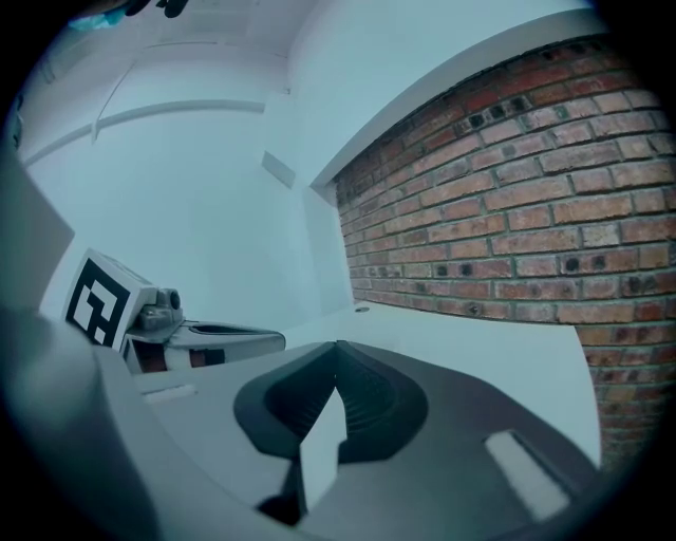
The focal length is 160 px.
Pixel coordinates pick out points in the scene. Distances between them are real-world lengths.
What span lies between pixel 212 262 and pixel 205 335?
2.378ft

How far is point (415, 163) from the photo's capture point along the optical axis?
1.478 feet

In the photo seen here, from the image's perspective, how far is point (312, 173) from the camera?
2.389ft

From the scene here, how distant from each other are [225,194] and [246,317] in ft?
2.062

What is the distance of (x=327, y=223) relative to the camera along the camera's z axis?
830mm

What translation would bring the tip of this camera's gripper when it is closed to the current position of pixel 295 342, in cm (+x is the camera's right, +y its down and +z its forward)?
(-13.4, 18.7, 37.0)

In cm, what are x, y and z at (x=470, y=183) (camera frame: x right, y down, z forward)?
(35.8, -23.2, 33.2)

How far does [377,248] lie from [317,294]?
1.220 feet

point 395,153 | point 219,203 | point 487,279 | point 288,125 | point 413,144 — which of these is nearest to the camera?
point 487,279

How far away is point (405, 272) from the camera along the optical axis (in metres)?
0.571

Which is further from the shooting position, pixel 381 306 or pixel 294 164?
pixel 294 164

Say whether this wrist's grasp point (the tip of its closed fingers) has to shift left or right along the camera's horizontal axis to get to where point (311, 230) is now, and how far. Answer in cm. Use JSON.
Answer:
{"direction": "left", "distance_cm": 13.5}

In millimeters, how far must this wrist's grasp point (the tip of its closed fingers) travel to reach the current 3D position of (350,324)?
476

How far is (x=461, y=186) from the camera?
356 millimetres

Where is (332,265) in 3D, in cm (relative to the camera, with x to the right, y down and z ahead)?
(-3.7, -1.3, 83.1)

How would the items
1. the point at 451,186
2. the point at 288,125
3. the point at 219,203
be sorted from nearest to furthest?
the point at 451,186 → the point at 219,203 → the point at 288,125

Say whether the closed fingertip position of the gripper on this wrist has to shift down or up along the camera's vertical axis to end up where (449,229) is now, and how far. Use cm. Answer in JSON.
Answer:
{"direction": "up", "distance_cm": 16.7}

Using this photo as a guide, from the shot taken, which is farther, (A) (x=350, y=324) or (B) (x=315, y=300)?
(B) (x=315, y=300)

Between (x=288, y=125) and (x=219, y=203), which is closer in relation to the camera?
(x=219, y=203)

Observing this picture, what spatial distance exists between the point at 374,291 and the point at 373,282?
0.134 ft

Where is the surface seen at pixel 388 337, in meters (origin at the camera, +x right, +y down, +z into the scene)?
(0.139, 0.198, 0.422)

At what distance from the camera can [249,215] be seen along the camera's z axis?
73.1 cm

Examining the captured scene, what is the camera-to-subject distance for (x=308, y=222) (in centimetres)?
78.3

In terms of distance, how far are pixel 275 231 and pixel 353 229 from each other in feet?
1.325

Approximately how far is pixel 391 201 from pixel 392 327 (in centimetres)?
45.2

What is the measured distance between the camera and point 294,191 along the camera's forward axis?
2.673 ft

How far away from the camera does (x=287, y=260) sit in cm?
81.3
